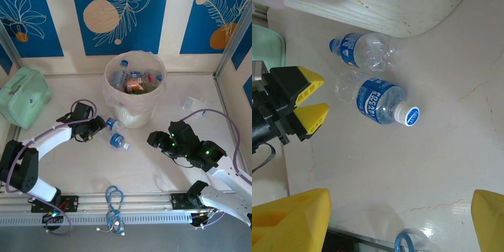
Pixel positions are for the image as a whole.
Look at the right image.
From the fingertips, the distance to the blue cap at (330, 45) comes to 37 cm.
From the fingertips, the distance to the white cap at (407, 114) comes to 18 cm.
